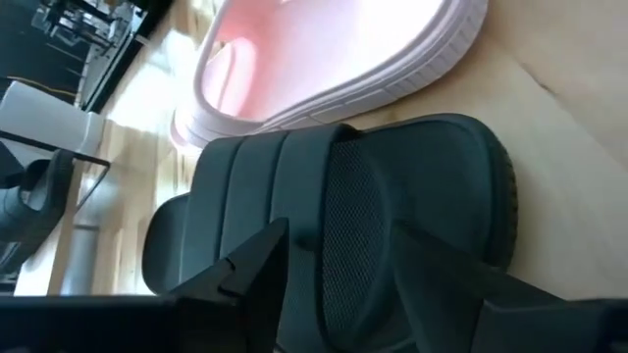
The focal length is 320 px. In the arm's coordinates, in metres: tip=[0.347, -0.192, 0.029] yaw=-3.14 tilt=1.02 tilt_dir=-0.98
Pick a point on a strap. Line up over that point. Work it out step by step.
Strap: at (297, 186)
Where the gripper would land: (346, 234)
Error right in the picture ≈ -0.012 m
Error up in the picture ≈ 0.018 m
Picture right, in the arm's axes = (cos(yaw), sin(yaw)) = (cos(-3.14), sin(-3.14)) = (-1.000, -0.002)
Picture up, in the arm's axes = (-sin(yaw), cos(yaw)) = (0.002, -1.000)
Move = error right · picture right + error up · picture up = -0.012 · (-1.000, -0.002) + 0.018 · (0.002, -1.000) = (0.012, -0.018) m
Target = tip + move = (0.347, -0.192) + (0.012, -0.018) = (0.359, -0.210) m
Length of the move = √(0.012² + (-0.018)²) = 0.022 m
Already lined up (within 0.02 m)? 0.022 ≥ 0.02, so no
